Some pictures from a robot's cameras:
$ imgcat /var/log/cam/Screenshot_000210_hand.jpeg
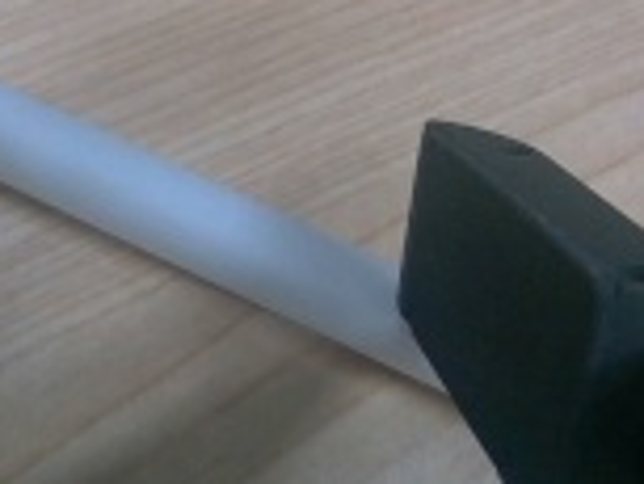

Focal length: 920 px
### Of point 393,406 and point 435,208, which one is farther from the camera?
point 393,406

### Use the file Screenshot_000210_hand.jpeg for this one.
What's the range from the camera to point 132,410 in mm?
111

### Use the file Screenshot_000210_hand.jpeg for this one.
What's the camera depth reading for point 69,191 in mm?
112

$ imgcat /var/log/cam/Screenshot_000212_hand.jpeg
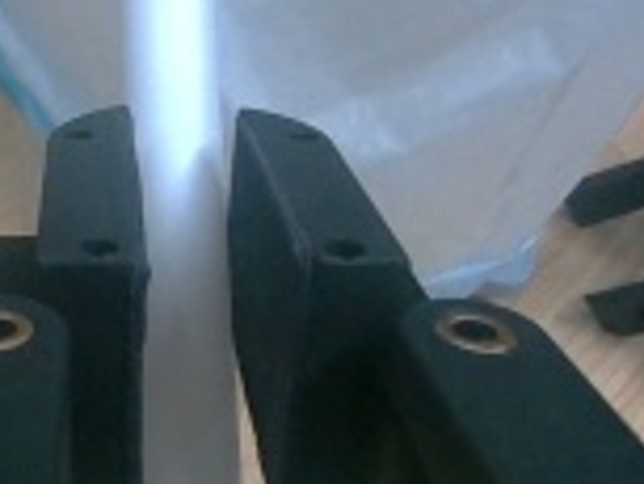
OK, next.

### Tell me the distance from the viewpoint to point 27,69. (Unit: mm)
252

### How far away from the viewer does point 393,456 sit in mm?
81

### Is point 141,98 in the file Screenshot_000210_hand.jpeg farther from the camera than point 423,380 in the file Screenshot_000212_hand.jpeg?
Yep.

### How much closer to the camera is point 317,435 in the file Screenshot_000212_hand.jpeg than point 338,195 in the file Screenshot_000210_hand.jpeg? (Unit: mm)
46

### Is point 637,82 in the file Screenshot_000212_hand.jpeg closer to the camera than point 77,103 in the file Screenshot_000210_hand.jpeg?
Nope.

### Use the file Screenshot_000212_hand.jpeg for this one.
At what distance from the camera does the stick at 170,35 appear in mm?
106

